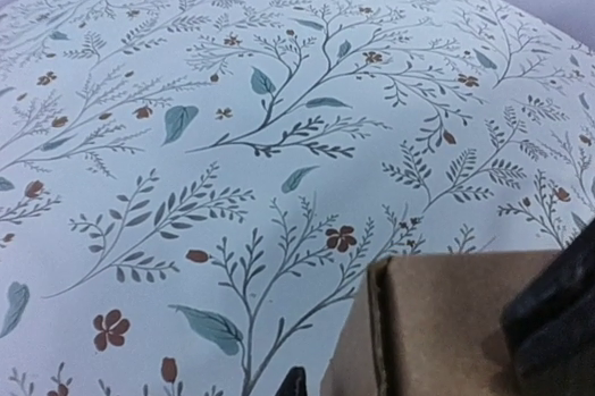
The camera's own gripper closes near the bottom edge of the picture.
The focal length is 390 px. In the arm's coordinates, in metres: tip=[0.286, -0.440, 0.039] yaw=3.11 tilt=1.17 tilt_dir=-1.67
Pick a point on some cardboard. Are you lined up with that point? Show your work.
Cardboard: pixel (419, 389)
Where the gripper would land if it went straight down: (343, 385)
Offset right in the picture ≈ 0.001 m
Offset up in the picture ≈ -0.012 m
Picture right, in the arm's axes = (cos(yaw), sin(yaw)) = (cos(3.11), sin(3.11)) = (-1.000, 0.032)
Picture up, in the arm's axes = (-sin(yaw), cos(yaw)) = (-0.032, -1.000)
Move = offset right × picture right + offset up × picture up = 0.001 × (-1.000, 0.032) + (-0.012) × (-0.032, -1.000) = (-0.001, 0.012) m
Goal = tip + move = (0.286, -0.440) + (-0.001, 0.012) = (0.285, -0.428) m
Distance to move = √((-0.001)² + 0.012²) = 0.012 m
Lined up (within 0.02 m)? 0.012 < 0.02, so yes
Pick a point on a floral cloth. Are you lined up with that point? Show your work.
Floral cloth: pixel (235, 119)
Where the gripper would land if it went straight down: (343, 385)
Offset right in the picture ≈ -0.056 m
Offset up in the picture ≈ 0.146 m
Picture right, in the arm's axes = (cos(yaw), sin(yaw)) = (cos(3.11), sin(3.11)) = (-1.000, 0.032)
Picture up, in the arm's axes = (-sin(yaw), cos(yaw)) = (-0.032, -1.000)
Move = offset right × picture right + offset up × picture up = -0.056 × (-1.000, 0.032) + 0.146 × (-0.032, -1.000) = (0.051, -0.148) m
Goal = tip + move = (0.286, -0.440) + (0.051, -0.148) = (0.337, -0.588) m
Distance to move = √(0.051² + (-0.148)²) = 0.157 m
Lined up (within 0.02 m)? 0.157 ≥ 0.02, so no
